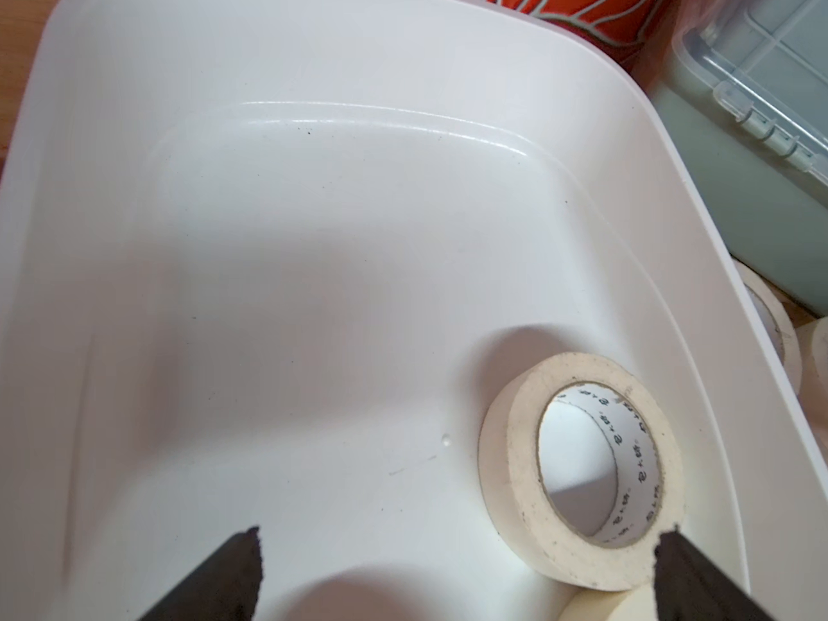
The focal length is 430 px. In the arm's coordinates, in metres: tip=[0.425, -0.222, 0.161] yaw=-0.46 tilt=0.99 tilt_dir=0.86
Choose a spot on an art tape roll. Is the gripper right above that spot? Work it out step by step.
Art tape roll: at (609, 559)
Where the gripper would land: (353, 549)
Gap right in the image: about 0.122 m
Gap up in the image: about -0.004 m
Image right, in the arm's axes = (cos(yaw), sin(yaw)) = (cos(-0.46), sin(-0.46)) = (0.896, -0.444)
Image up, in the arm's axes = (-sin(yaw), cos(yaw)) = (0.444, 0.896)
Move = gap right * image right + gap up * image up = 0.122 * (0.896, -0.444) + (-0.004) * (0.444, 0.896) = (0.108, -0.058) m
New position = tip + move = (0.425, -0.222) + (0.108, -0.058) = (0.533, -0.280) m
Distance to move = sqrt(0.108^2 + (-0.058)^2) = 0.123 m
Lined up (within 0.02 m)? 0.123 >= 0.02, so no
